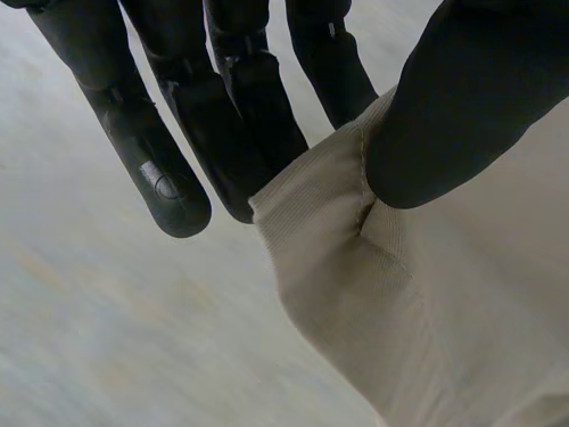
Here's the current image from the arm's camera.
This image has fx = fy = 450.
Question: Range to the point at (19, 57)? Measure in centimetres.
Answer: ~66.0cm

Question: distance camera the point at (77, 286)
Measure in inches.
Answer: ~23.7in

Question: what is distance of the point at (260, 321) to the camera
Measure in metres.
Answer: ~0.586m

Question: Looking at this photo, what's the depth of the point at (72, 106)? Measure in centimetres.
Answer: ~65.1cm

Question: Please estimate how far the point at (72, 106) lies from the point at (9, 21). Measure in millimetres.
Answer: ~168mm

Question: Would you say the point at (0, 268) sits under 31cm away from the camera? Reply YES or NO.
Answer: NO

